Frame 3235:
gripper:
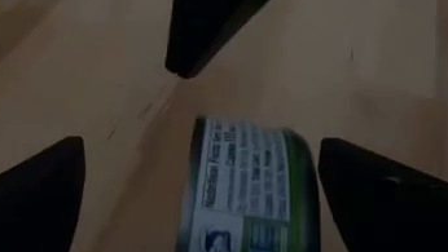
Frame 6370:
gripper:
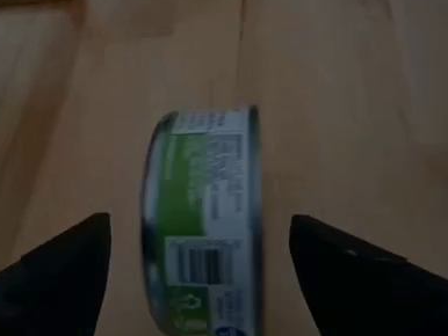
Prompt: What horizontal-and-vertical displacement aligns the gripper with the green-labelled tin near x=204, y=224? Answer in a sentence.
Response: 0.001 metres to the left and 0.007 metres up should do it.

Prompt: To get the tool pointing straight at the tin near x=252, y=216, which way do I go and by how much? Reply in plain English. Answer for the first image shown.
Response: 0.009 metres to the right and 0.008 metres down, then it's aligned.

